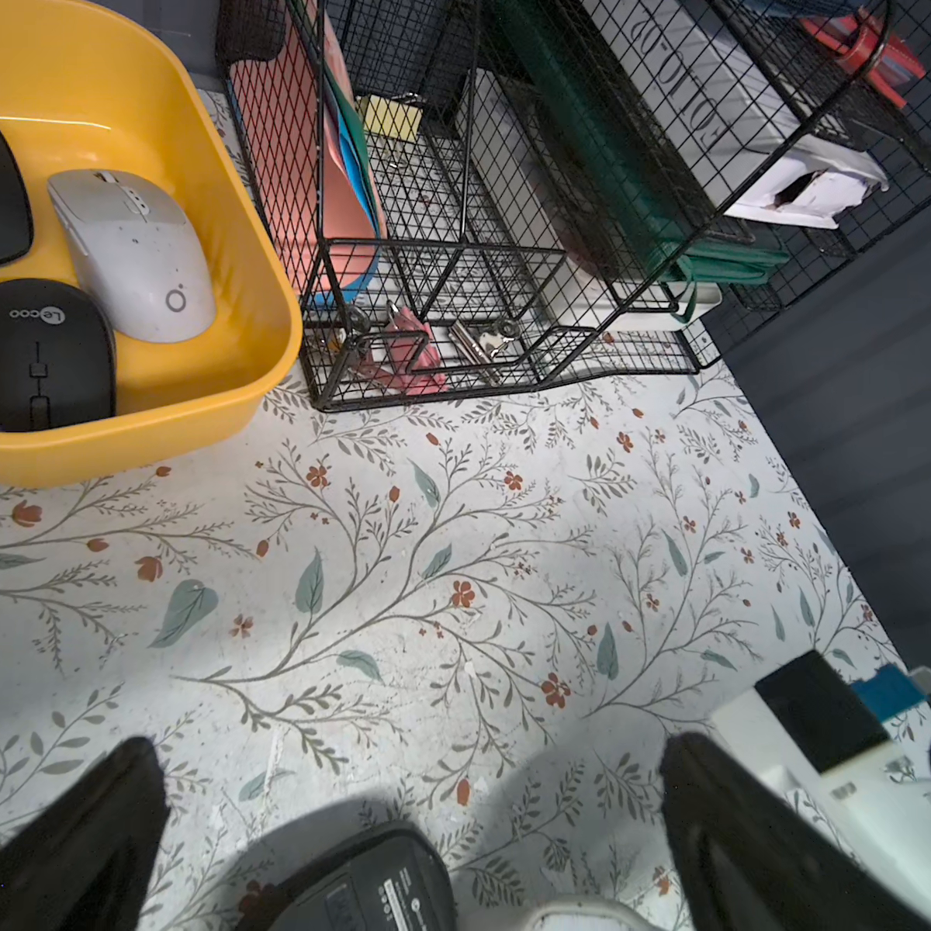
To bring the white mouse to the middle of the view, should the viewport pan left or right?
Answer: left
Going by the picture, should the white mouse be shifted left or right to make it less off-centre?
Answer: right
